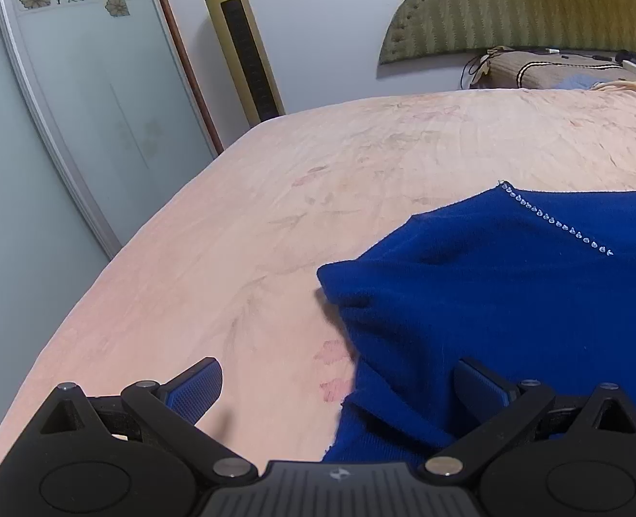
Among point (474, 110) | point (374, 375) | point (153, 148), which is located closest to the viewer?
point (374, 375)

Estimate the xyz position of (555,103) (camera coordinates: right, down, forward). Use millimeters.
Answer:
(367, -251, 441)

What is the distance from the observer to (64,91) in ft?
2.214

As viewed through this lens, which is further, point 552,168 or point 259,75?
point 259,75

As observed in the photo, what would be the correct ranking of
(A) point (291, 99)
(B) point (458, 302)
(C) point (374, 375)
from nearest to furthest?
(C) point (374, 375), (B) point (458, 302), (A) point (291, 99)

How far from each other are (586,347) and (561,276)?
5.7 cm

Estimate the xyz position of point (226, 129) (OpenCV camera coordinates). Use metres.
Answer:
(-0.385, -0.539, 1.420)

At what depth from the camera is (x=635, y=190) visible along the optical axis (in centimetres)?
23.4

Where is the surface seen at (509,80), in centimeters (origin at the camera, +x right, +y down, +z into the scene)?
(58.1, -56.3, 91.2)

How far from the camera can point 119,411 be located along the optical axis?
8.2 cm

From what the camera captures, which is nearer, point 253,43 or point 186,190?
point 186,190

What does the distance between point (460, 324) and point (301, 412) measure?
3.66 inches

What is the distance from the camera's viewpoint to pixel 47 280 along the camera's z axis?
63.0 cm

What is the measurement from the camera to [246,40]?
992 millimetres

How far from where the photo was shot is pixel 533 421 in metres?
0.070

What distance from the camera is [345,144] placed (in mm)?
461

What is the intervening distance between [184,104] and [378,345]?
1.374m

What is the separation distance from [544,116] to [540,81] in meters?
0.521

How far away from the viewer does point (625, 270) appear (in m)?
0.167

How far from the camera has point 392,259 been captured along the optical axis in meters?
0.223

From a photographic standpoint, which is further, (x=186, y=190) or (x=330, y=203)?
(x=186, y=190)

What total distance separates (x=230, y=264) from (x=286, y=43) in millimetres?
1214

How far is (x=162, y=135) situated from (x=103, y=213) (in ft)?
1.395
